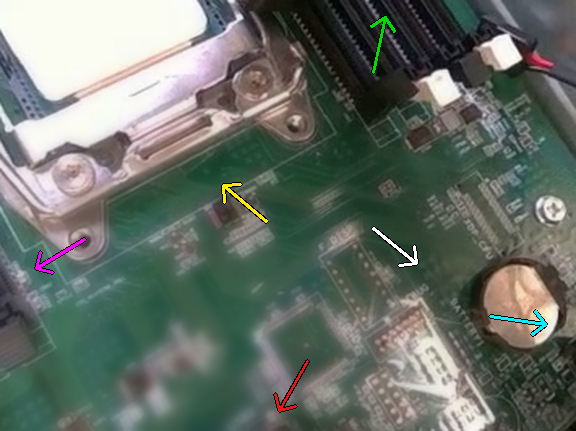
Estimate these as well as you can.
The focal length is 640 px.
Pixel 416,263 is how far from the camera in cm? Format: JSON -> {"estimate_cm": 16}
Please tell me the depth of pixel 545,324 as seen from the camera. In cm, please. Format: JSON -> {"estimate_cm": 15}
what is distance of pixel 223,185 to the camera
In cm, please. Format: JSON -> {"estimate_cm": 15}
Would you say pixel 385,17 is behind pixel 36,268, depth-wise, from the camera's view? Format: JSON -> {"estimate": true}
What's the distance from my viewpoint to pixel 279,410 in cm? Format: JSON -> {"estimate_cm": 15}
